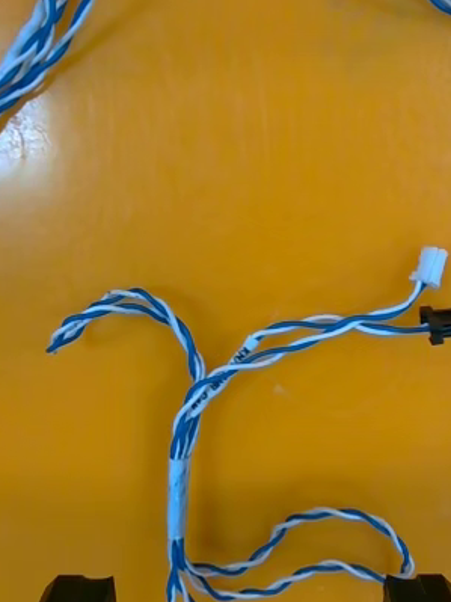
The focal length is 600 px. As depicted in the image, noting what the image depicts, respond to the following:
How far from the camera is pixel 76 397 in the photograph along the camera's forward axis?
14.5 centimetres

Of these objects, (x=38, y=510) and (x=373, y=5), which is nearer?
(x=373, y=5)

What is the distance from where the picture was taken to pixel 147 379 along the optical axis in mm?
142

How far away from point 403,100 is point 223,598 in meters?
0.13

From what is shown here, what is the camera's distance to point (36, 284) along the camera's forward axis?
0.462 feet

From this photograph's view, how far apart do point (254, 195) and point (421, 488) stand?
80 millimetres

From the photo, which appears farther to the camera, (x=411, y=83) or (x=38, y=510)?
(x=38, y=510)

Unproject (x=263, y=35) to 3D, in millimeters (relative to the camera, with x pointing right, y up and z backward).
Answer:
(8, 56, -125)

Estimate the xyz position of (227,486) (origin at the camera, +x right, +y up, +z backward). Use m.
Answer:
(0.000, -0.045, -0.145)

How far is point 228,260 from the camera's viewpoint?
0.443ft

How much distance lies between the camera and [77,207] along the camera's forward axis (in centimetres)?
13.6

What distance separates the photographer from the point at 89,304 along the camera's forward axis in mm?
140

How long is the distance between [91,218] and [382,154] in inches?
2.61

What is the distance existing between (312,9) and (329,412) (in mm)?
89

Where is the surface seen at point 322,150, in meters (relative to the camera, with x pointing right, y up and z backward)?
(0.021, 0.033, -0.129)

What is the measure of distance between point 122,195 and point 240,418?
5.9 centimetres

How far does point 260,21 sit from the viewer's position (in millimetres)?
125

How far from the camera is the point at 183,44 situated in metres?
0.13

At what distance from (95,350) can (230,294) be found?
0.04 metres

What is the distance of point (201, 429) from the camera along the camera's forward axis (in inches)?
5.64
